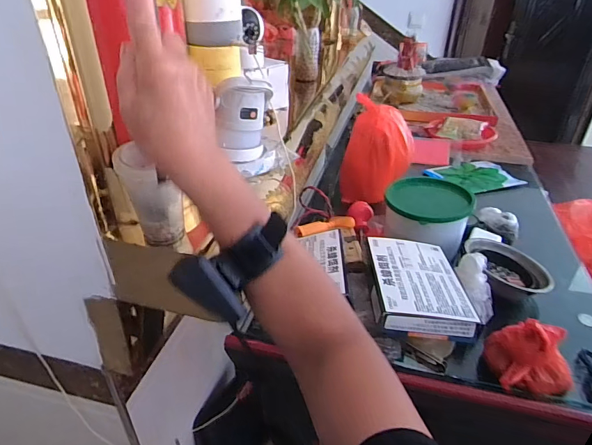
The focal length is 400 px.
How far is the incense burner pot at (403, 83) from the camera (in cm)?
134.7
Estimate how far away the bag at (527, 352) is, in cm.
47.3
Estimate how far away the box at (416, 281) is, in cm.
52.4
